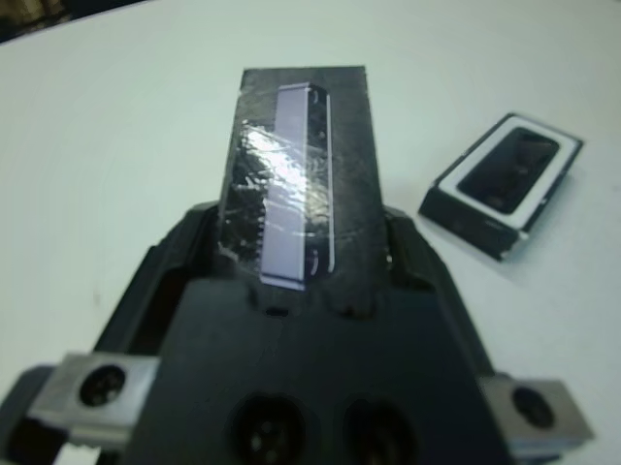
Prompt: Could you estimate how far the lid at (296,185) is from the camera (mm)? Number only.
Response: 95

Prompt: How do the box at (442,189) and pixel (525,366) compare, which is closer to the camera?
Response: pixel (525,366)

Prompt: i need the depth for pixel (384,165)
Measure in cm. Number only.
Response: 19.6

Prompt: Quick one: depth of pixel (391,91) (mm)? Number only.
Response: 257

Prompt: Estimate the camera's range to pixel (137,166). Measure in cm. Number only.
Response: 19.6

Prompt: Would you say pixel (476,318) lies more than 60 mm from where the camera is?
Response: yes

